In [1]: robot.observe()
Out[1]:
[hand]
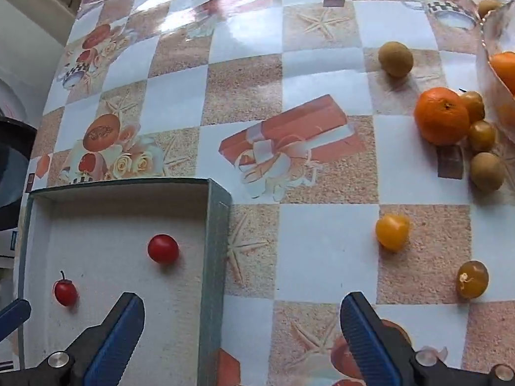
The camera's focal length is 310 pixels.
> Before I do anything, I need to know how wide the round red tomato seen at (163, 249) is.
About 24mm.
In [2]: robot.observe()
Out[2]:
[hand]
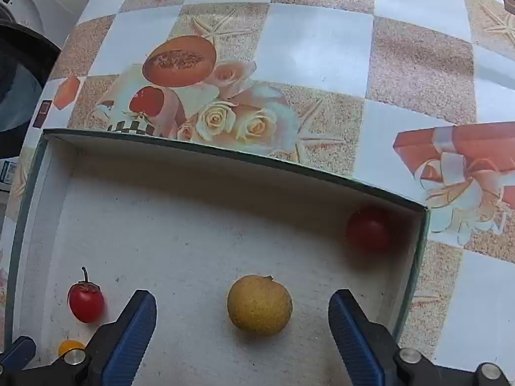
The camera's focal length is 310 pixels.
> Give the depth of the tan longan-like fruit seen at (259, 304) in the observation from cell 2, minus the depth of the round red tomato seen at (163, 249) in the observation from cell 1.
-83mm.
